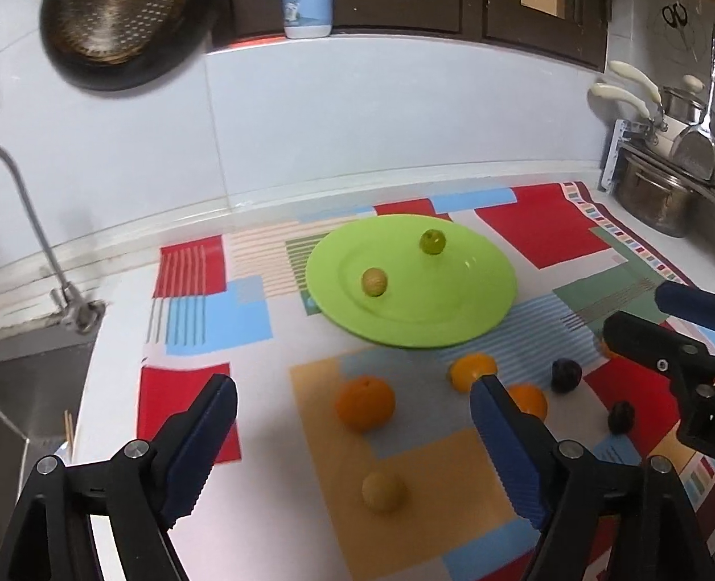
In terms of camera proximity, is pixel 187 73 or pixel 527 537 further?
pixel 187 73

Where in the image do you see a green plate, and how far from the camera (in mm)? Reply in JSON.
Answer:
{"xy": [477, 298], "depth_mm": 333}

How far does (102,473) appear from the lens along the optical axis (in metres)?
0.060

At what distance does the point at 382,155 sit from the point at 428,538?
0.433 metres

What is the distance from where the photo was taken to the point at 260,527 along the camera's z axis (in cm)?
18.2

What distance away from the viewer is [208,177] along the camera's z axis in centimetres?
38.9

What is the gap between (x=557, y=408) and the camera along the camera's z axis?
0.793 ft

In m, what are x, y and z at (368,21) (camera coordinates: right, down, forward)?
(0.016, -0.368, 0.376)

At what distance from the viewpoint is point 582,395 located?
9.76 inches

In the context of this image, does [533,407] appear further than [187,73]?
No

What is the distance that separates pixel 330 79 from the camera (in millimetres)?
361

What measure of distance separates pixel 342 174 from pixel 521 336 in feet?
0.987

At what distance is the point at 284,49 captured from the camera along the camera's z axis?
321mm

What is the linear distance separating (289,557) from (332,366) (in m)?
0.159

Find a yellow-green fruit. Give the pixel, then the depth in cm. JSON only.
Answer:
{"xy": [383, 491], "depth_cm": 18.6}

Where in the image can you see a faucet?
[32, 219]

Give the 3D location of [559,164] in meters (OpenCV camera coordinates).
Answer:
(0.377, -0.233, 0.544)

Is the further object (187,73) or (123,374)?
(187,73)

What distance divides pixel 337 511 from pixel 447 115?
0.476m

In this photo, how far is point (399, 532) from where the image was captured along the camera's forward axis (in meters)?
0.180
